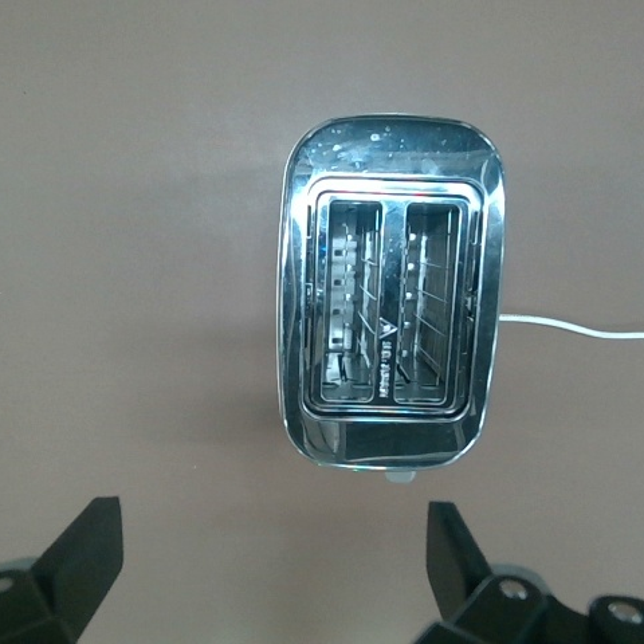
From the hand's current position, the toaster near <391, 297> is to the right.
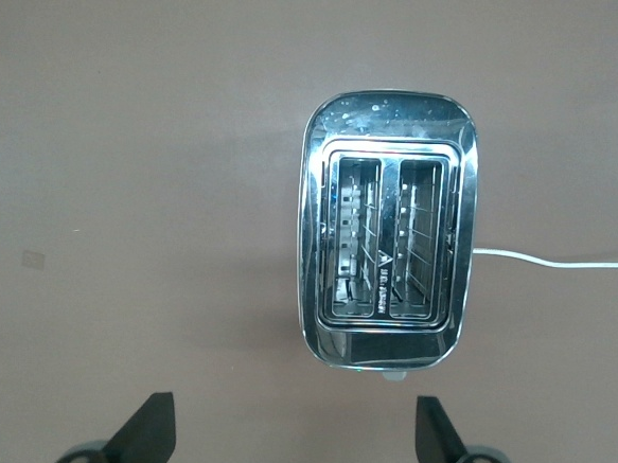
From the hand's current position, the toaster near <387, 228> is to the right.
